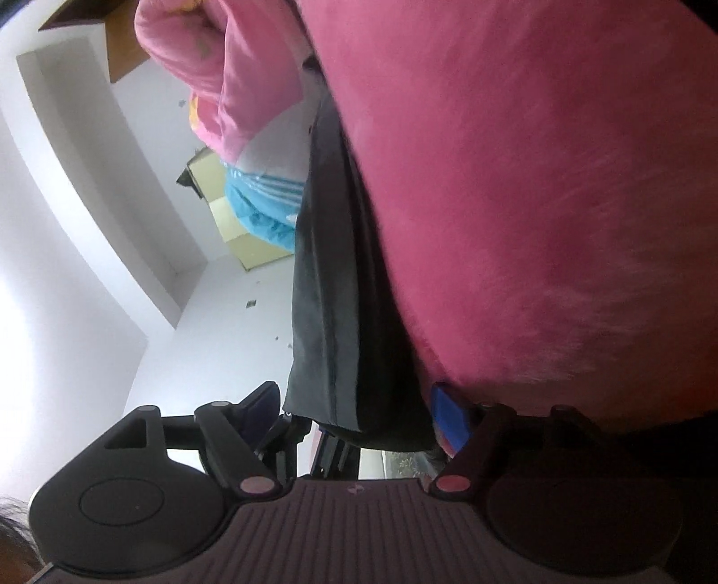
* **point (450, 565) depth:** 0.04 meters.
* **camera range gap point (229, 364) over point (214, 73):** 1.55 meters.
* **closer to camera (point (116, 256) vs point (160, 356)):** Point (116, 256).
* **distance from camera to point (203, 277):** 2.87 meters.
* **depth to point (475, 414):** 0.09 meters.
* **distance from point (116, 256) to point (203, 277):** 1.00 meters.
